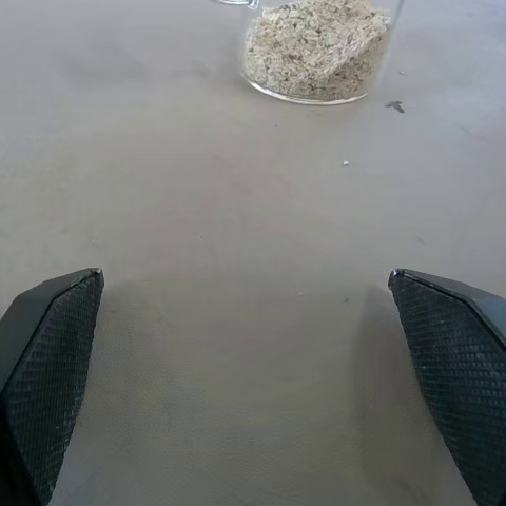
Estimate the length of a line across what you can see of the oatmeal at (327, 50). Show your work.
Real size ≈ 5.9 cm
Edges: (246, 50), (383, 50)
Apparent size = 383 - 246 = 137 px
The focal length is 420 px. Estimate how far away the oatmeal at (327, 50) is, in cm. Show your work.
Depth = focal length · real size / apparent size = 420 · 5.9 / 137 = 18.1 cm
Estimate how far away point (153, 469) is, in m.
0.081
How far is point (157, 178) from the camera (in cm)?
14.1
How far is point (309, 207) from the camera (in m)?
0.135
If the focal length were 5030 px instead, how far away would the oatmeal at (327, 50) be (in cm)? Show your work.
Depth = focal length · real size / apparent size = 5030 · 5.9 / 137 = 216.6 cm
